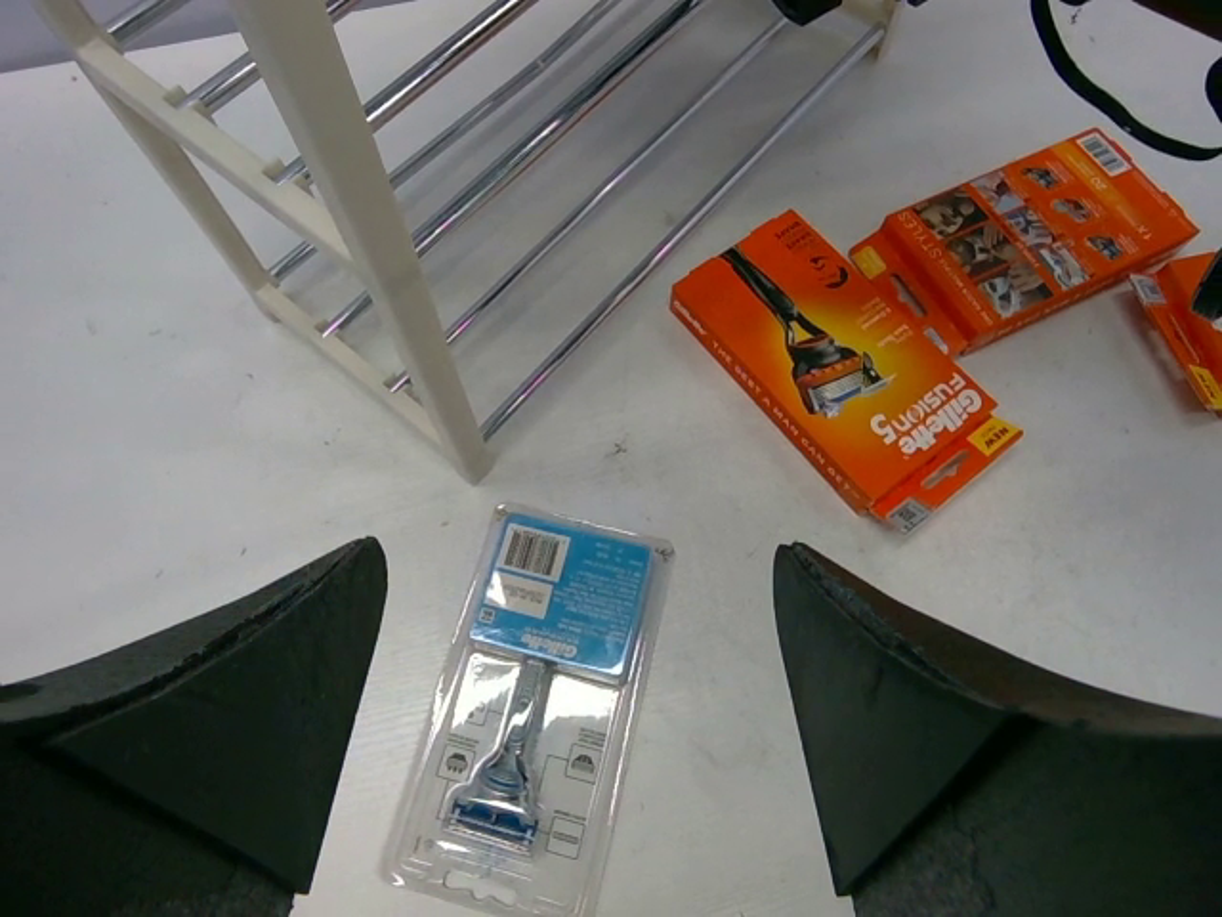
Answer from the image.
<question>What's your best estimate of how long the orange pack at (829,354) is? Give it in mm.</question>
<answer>192 mm</answer>
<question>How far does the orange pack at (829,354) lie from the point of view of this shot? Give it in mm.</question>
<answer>433 mm</answer>
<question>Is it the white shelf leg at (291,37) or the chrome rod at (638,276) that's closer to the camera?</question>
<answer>The white shelf leg</answer>
